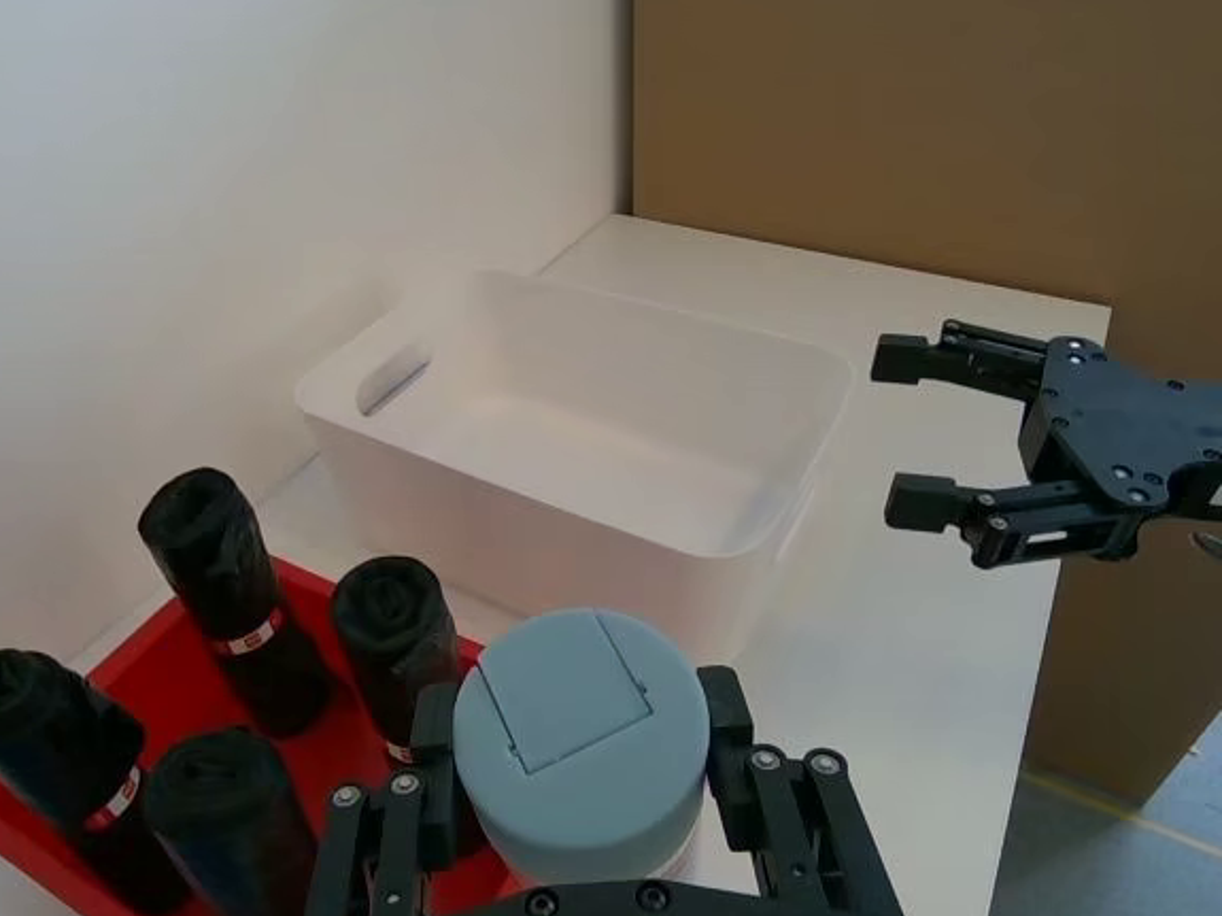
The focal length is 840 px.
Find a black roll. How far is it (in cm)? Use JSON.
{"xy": [198, 526], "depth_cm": 35.1}
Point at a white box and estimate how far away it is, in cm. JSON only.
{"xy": [564, 445], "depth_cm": 62.4}
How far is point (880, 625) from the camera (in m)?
0.483
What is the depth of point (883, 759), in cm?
41.9
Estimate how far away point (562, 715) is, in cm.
16.8
